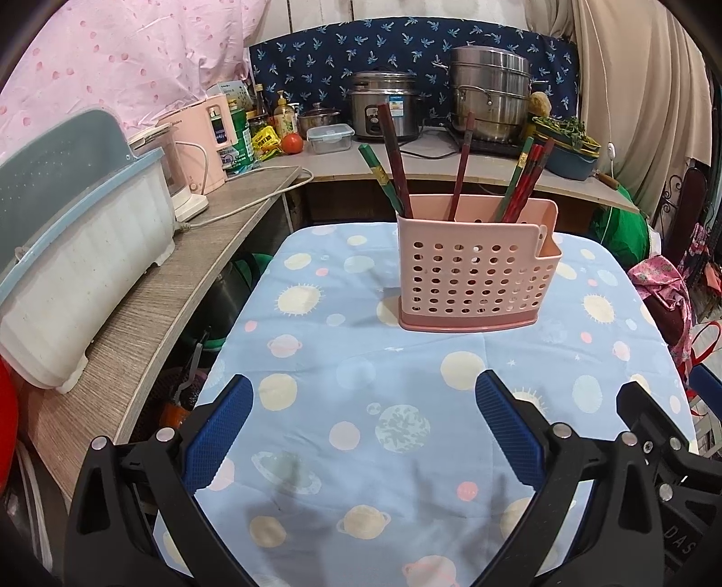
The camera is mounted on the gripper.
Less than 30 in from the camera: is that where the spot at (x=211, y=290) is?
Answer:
Yes.
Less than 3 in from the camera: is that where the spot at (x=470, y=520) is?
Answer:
No.
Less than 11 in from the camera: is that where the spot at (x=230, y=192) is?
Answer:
No.
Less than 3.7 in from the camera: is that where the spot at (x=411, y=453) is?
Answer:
No.
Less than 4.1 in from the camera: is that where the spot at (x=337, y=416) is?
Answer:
No.
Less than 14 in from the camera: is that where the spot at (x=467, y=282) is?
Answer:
Yes.
